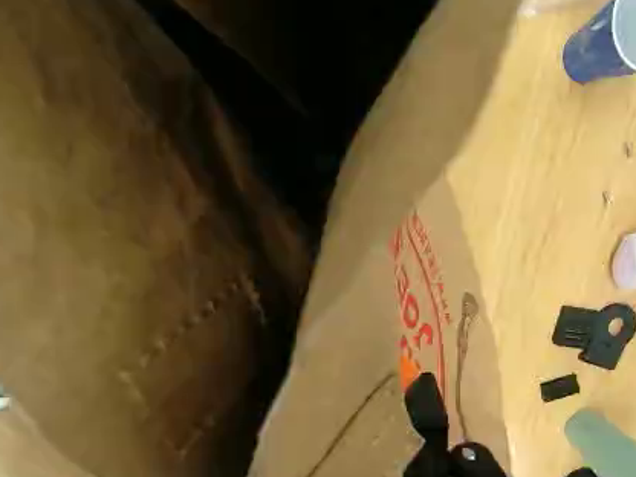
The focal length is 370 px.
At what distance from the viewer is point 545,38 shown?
454 mm

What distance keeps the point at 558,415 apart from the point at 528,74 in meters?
0.514

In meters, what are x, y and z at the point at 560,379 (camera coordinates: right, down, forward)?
(0.381, 0.220, 0.499)

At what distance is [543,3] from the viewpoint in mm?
448

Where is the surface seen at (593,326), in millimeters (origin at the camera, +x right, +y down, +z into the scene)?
(417, 128, 482)

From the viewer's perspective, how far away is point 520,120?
464 mm

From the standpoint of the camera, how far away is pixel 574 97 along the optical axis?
1.498ft

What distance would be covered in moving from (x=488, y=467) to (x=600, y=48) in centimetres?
45.8

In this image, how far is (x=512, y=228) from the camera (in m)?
0.479

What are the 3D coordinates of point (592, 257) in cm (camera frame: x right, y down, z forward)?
(39.6, 2.3, 47.7)

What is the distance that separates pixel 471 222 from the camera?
1.571ft

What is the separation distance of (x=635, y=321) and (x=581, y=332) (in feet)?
0.297

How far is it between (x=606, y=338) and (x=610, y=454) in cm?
17.1

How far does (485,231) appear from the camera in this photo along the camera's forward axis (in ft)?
1.579

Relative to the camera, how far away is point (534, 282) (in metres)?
0.486

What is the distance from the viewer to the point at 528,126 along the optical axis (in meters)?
0.464

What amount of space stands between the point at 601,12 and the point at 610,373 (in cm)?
49.9

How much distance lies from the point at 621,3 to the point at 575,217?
9.51 inches
